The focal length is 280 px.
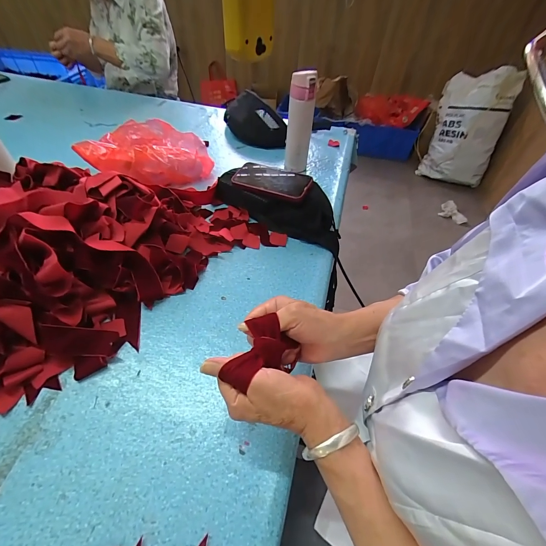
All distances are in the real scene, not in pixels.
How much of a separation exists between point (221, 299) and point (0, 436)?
31.6cm

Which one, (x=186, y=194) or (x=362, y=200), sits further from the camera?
(x=362, y=200)

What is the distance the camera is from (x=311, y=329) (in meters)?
0.312

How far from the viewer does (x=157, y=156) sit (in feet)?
2.084

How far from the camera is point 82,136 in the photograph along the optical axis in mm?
905

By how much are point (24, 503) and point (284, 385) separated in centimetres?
31.1

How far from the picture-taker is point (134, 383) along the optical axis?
0.385m

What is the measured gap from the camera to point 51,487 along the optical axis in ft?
1.028

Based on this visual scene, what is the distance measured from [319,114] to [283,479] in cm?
230.7

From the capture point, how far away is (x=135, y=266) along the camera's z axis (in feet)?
1.516

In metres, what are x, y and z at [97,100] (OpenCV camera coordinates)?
(-0.591, -0.579, 0.954)

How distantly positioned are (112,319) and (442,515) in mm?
453

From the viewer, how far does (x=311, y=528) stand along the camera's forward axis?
1.198ft

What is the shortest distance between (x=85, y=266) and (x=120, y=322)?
10.2 centimetres

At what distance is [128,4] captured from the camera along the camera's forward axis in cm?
100.2

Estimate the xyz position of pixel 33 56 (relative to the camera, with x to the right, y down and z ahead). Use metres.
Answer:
(-1.295, -1.171, 1.534)

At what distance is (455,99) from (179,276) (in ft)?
7.148

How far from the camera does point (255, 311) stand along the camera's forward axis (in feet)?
1.123

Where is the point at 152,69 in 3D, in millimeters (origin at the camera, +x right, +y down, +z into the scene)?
(-434, -734, 1024)

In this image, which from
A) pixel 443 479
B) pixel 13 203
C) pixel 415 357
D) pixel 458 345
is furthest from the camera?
pixel 13 203

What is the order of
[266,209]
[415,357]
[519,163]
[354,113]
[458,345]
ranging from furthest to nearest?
[354,113] > [519,163] > [266,209] > [415,357] > [458,345]

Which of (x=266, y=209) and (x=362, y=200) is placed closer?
(x=266, y=209)

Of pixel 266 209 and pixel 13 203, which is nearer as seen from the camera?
pixel 13 203
